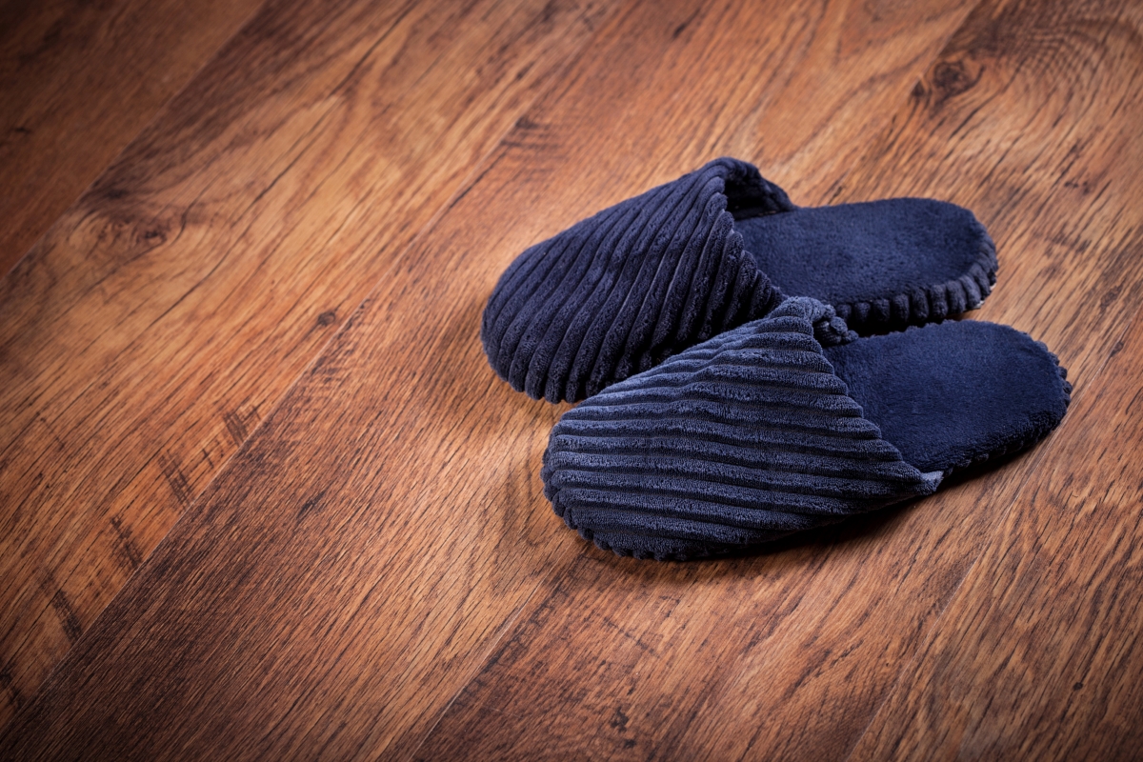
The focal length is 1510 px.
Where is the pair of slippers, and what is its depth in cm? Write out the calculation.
Position in the image: (760, 360)
Opposite edges: (495, 370), (1052, 355)
Span in pixels = sqrt((1052 - 495)**2 + (370 - 355)**2) = 557 px
True span ~ 28.1 cm
Distance = focal length * true span / span in pixels = 1510 * 28.1 / 557 = 76.2 cm
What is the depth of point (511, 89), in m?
0.950
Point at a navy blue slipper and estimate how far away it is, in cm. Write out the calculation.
Position in the image: (793, 431)
Opposite edges: (547, 486), (1063, 371)
Span in pixels = sqrt((1063 - 547)**2 + (486 - 371)**2) = 529 px
True span ~ 25.9 cm
Distance = focal length * true span / span in pixels = 1510 * 25.9 / 529 = 73.9 cm
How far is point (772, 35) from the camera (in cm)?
94.1
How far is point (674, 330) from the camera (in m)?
0.775
